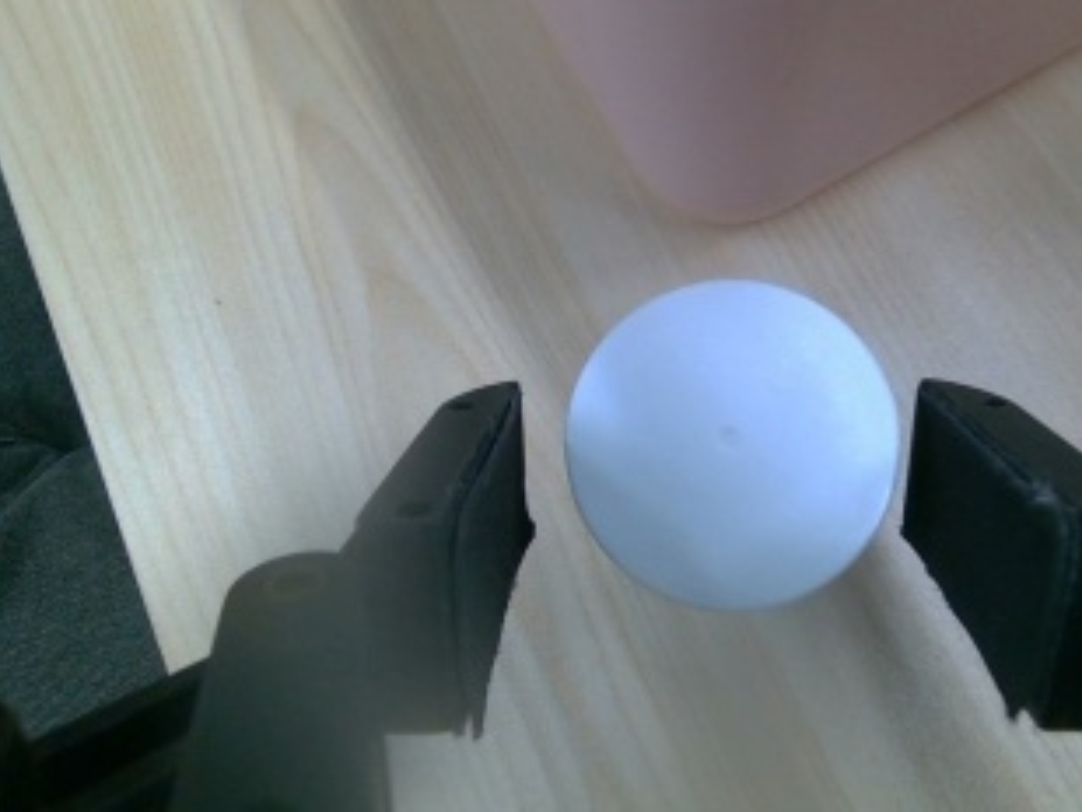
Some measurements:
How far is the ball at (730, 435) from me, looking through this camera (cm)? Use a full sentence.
In this image, the depth of the ball at (730, 435) is roughly 9.3 cm.
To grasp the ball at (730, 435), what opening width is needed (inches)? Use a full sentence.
To grasp the ball at (730, 435), the gripper must open about 1.6 in.
